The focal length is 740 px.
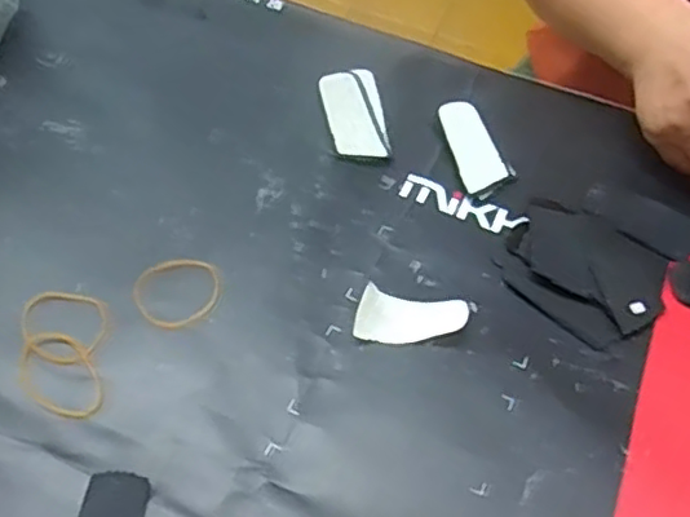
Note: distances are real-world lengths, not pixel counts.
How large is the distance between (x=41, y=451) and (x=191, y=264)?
117 millimetres

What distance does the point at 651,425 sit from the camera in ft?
1.210

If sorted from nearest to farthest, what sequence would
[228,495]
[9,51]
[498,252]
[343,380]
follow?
[228,495] → [343,380] → [498,252] → [9,51]

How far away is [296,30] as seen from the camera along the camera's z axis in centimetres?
50.2

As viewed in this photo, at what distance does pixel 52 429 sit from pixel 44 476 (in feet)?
0.071

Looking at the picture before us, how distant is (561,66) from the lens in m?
0.617

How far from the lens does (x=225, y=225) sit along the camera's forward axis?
16.40 inches

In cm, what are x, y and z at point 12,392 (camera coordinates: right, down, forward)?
(-16.0, 6.4, 35.5)

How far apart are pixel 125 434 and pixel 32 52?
27.1cm

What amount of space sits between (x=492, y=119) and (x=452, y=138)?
0.033m

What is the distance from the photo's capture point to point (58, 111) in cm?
45.0

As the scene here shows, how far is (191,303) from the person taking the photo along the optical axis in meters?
0.385

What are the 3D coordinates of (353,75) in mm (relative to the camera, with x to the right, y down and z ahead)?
(5, -117, 474)

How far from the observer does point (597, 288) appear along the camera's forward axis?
40.1 cm

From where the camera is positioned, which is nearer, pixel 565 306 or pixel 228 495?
pixel 228 495

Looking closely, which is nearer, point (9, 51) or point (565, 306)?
point (565, 306)

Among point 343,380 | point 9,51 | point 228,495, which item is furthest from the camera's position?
point 9,51

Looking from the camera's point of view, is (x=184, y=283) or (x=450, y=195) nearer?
(x=184, y=283)

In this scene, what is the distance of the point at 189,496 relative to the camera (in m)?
0.334

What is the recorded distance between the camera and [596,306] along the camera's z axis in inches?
15.69

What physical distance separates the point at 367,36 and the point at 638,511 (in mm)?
334

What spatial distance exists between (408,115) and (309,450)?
0.221 meters

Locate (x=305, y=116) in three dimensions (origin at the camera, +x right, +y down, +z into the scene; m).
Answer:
(-0.024, -0.088, 0.457)
